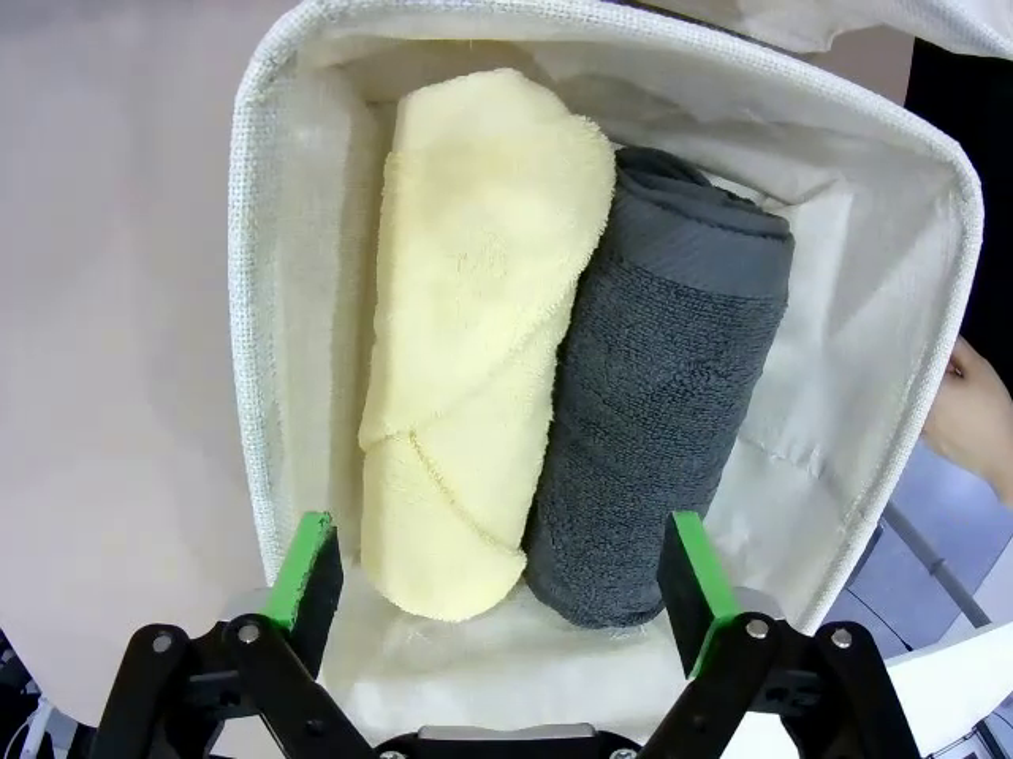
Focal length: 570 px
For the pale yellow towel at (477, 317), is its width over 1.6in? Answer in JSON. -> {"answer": true}
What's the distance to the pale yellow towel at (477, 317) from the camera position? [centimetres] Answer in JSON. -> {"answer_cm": 18.5}
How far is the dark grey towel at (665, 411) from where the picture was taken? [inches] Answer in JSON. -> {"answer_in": 8.0}
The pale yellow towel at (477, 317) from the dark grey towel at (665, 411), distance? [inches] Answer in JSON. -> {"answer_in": 3.0}
